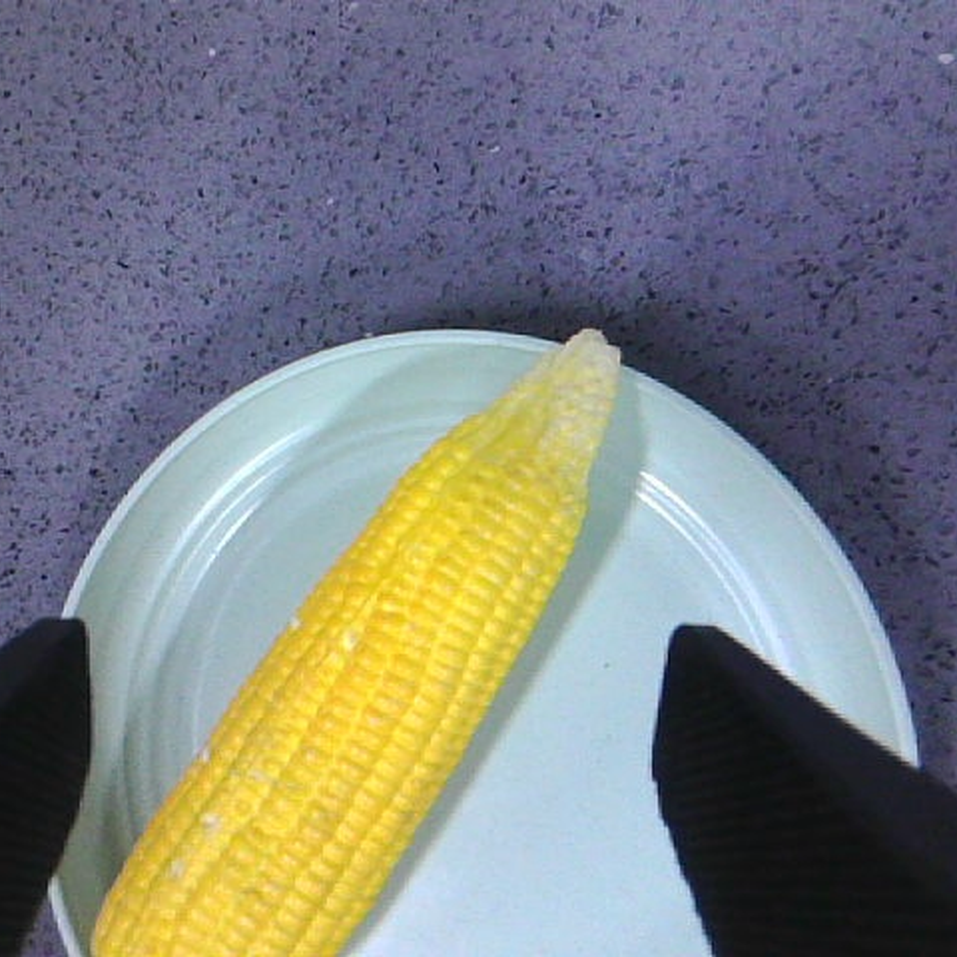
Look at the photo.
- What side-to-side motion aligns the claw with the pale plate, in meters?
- right by 0.036 metres
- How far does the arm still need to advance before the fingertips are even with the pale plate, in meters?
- 0.073 metres
